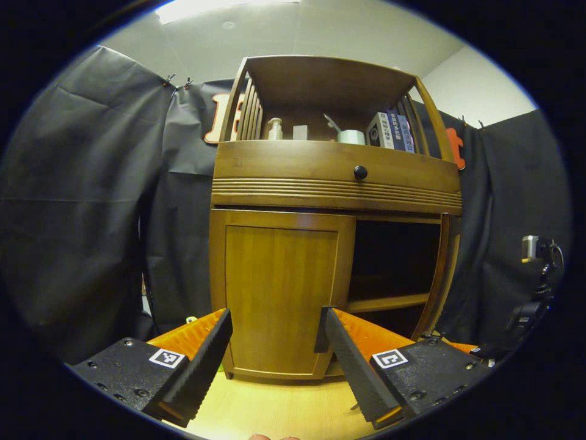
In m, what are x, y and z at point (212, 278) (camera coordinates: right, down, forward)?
(-0.149, 0.125, 0.328)

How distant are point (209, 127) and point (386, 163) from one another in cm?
76.9

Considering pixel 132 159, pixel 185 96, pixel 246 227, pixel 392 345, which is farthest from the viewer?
pixel 185 96

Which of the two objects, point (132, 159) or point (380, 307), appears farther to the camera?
point (132, 159)

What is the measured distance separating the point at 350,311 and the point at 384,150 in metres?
0.358

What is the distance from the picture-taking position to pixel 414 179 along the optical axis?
323 mm

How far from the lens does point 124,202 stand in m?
0.431

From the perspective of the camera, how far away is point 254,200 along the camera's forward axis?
1.071 feet

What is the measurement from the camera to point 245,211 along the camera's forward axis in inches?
12.76

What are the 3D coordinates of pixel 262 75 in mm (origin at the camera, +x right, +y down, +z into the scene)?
(-95, -558, 484)

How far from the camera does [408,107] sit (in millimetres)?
512

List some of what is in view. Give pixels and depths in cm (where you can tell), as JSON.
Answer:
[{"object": "brown wooden shoe cabinet", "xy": [318, 183], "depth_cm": 32.6}, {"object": "light worktop", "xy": [281, 409]}]

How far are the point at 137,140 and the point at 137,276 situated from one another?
0.558 metres

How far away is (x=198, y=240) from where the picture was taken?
66.6cm

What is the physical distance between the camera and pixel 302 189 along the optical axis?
32.6 cm

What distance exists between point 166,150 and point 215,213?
1.857 feet

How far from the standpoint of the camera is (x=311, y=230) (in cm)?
32.7

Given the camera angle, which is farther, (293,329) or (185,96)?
(185,96)
